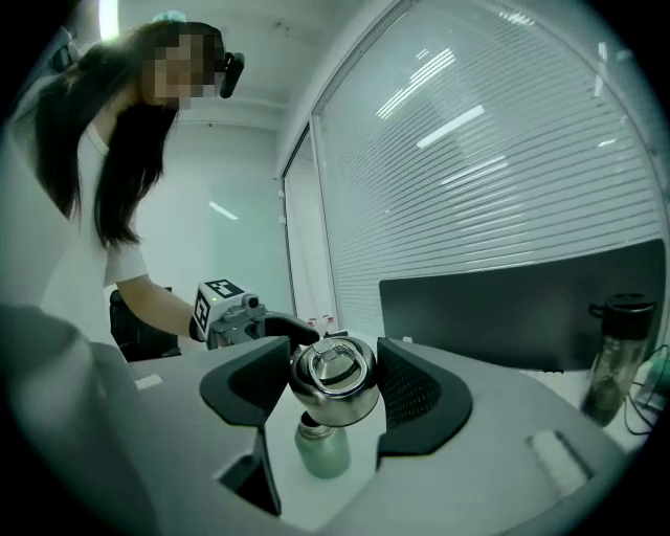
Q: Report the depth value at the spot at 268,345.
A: The depth is 7.3 cm.
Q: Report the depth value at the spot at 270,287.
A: The depth is 158.6 cm.
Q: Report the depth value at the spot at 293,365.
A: The depth is 8.5 cm.
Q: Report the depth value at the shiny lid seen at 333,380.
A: The depth is 7.2 cm.
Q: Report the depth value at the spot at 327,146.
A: The depth is 86.9 cm.
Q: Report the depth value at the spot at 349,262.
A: The depth is 76.5 cm.
